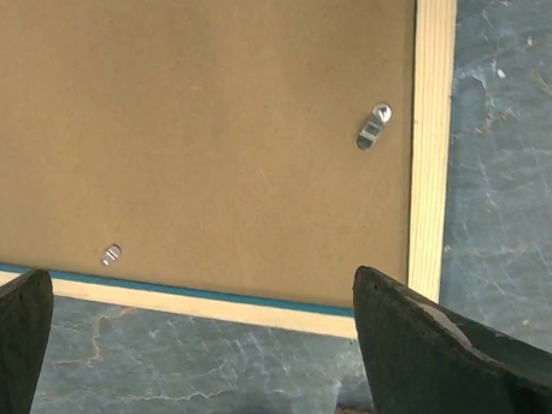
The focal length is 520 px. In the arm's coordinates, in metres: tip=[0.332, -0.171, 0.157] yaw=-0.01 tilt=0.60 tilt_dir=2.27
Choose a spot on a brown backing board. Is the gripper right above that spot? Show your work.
Brown backing board: pixel (170, 105)
Going straight down, the gripper lands at: (316, 141)
Offset right in the picture: about -0.083 m
Offset up in the picture: about 0.011 m
Picture right, in the arm's axes = (cos(yaw), sin(yaw)) = (cos(-0.01), sin(-0.01)) = (1.000, -0.010)
Picture up, in the arm's axes = (-sin(yaw), cos(yaw)) = (0.010, 1.000)
Move = offset right * picture right + offset up * picture up = -0.083 * (1.000, -0.010) + 0.011 * (0.010, 1.000) = (-0.083, 0.012) m
New position = tip + move = (0.332, -0.171) + (-0.083, 0.012) = (0.249, -0.159) m
Length of the move = sqrt((-0.083)^2 + 0.012^2) = 0.084 m
Lined up (within 0.02 m)? 0.084 >= 0.02, so no
